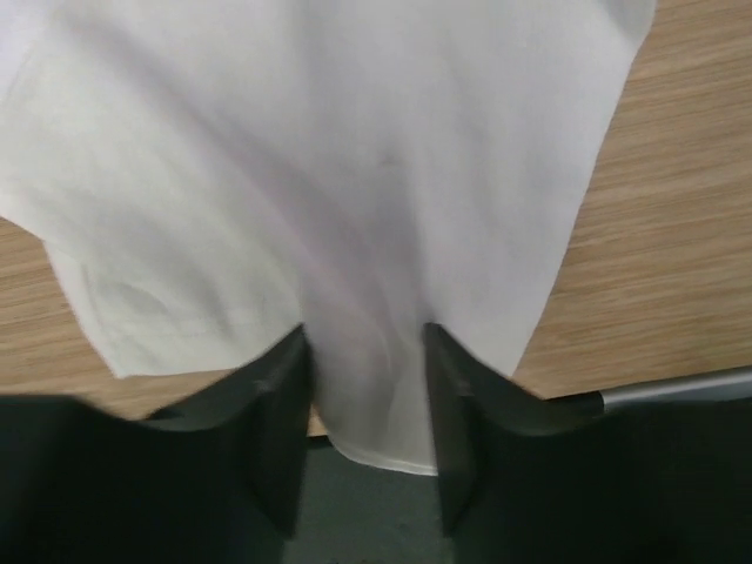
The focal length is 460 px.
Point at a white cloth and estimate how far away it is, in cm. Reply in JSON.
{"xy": [233, 170], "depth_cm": 13.3}
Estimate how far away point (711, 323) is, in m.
0.15
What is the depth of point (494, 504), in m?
0.06
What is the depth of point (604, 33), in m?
0.12
